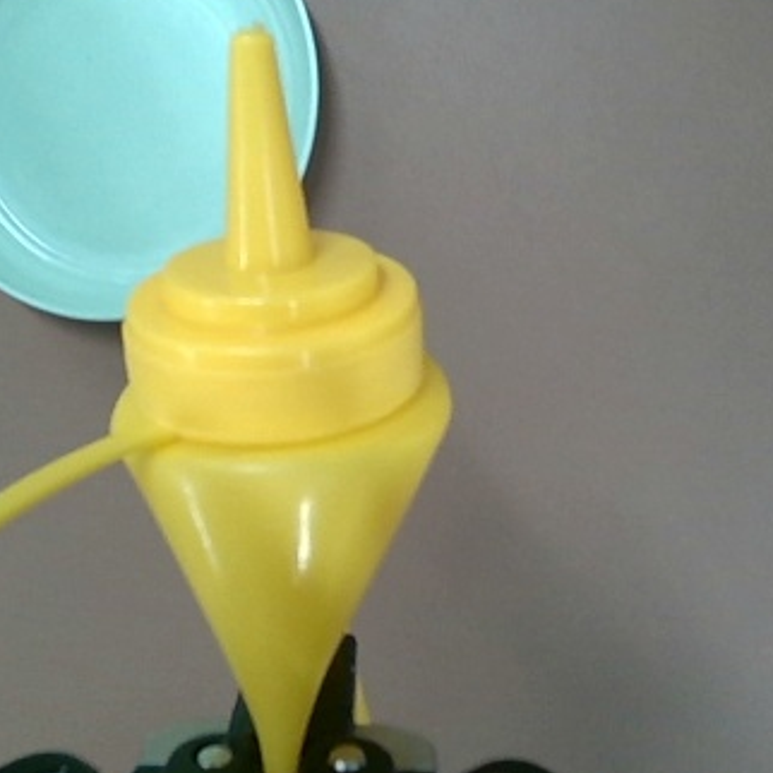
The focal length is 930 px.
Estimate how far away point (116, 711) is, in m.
0.462
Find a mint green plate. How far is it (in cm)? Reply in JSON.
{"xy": [73, 18], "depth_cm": 42.7}
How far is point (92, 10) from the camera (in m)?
0.425
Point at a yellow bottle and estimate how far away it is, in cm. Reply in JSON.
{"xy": [277, 358], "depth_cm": 10.1}
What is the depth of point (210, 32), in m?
0.415
